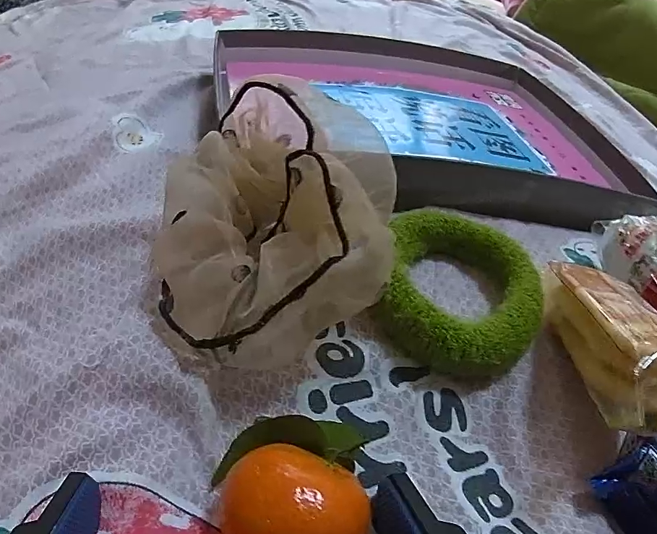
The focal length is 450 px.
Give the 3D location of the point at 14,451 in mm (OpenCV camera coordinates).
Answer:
(-91, 51, 99)

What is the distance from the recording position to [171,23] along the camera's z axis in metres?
0.444

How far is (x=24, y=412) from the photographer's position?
10.9 centimetres

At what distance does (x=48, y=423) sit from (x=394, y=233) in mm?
142

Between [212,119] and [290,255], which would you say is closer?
[290,255]

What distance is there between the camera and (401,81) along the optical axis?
368mm

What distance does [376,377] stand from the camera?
14.6 centimetres

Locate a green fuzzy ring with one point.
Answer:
[460,293]

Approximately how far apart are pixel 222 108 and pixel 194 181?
113 mm

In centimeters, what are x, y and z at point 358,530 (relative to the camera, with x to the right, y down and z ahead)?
(0.9, 6.1, 9.3)

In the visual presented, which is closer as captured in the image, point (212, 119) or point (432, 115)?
point (212, 119)

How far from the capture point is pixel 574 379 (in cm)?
15.3

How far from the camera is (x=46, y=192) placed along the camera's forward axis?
0.615 feet

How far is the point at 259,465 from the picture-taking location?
0.315 ft

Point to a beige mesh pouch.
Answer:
(272, 242)

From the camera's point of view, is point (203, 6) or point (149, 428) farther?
point (203, 6)

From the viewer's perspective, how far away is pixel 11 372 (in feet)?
0.387

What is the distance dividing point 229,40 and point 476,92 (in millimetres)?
223

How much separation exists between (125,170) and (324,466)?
0.588 feet
